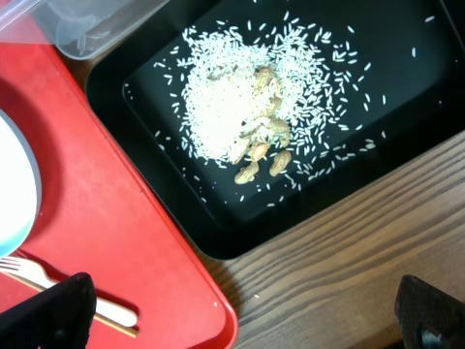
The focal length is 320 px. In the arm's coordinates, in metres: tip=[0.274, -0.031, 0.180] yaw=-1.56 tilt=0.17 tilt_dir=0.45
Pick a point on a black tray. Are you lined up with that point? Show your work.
Black tray: at (447, 87)
Going straight down, the gripper lands at: (261, 157)
Offset right in the image ≈ 0.145 m
Offset up in the image ≈ 0.059 m
Image right, in the arm's axes = (cos(yaw), sin(yaw)) = (cos(-1.56), sin(-1.56)) = (0.011, -1.000)
Image up, in the arm's axes = (-sin(yaw), cos(yaw)) = (1.000, 0.011)
Move = offset right × image right + offset up × image up = 0.145 × (0.011, -1.000) + 0.059 × (1.000, 0.011) = (0.061, -0.144) m
Goal = tip + move = (0.274, -0.031) + (0.061, -0.144) = (0.335, -0.175) m
Distance to move = √(0.061² + (-0.144)²) = 0.156 m
Lined up (within 0.02 m)? 0.156 ≥ 0.02, so no
